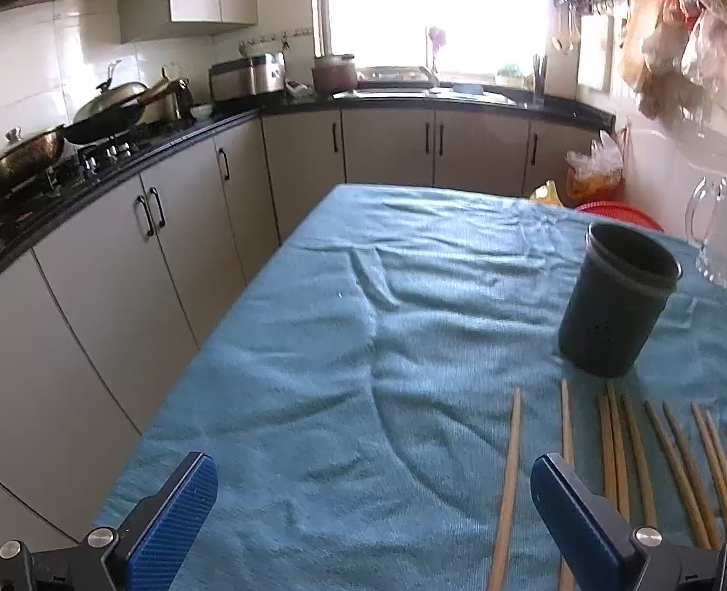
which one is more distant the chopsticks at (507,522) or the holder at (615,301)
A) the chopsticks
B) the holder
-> B
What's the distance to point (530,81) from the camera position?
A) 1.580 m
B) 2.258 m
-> A
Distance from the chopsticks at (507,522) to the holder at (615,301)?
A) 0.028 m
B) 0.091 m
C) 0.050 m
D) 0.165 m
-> D
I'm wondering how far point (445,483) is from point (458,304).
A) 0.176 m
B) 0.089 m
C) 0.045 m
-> A
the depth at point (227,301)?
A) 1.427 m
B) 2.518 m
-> A
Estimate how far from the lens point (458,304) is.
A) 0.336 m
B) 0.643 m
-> A
